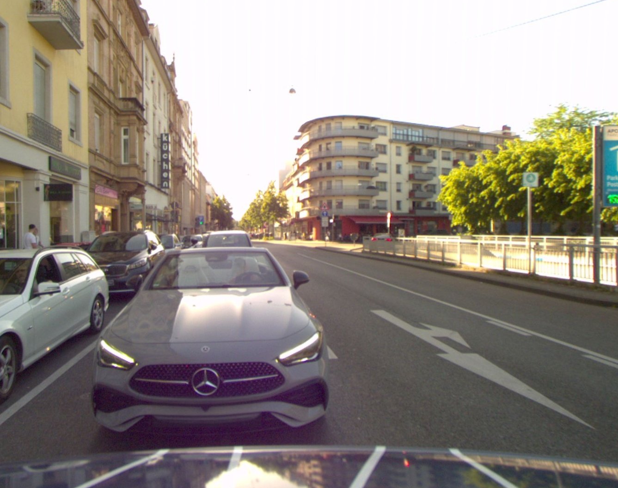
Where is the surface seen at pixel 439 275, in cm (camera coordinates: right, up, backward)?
(470, -117, -1698)

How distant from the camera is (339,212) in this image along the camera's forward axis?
61.6 metres

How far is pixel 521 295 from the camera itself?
12.4 meters

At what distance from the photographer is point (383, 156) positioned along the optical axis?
216 feet

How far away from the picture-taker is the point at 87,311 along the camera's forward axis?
5.81 meters

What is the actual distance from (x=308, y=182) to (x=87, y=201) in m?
54.1

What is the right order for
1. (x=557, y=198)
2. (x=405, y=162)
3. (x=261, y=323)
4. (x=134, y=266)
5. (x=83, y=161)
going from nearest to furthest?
(x=261, y=323)
(x=134, y=266)
(x=83, y=161)
(x=557, y=198)
(x=405, y=162)

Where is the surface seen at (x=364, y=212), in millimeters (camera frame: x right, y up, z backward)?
(7285, 4516, -62494)

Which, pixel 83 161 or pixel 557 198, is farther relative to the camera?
pixel 557 198

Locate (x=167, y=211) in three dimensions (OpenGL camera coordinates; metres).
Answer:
(-13.35, 3.02, -37.16)

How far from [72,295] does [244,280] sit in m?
2.48

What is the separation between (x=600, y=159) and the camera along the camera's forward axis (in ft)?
38.0

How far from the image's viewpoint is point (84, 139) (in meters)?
17.0

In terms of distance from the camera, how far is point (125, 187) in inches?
876

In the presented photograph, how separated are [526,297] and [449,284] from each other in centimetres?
237

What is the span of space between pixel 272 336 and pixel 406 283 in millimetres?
10949

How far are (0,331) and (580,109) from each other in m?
57.5

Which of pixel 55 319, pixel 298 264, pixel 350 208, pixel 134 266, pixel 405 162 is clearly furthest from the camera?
pixel 405 162

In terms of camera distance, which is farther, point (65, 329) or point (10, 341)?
point (65, 329)

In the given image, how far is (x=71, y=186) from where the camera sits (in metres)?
16.2

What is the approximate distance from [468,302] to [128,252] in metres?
8.34

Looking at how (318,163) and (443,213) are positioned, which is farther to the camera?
(443,213)

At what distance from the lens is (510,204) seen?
31.7 m
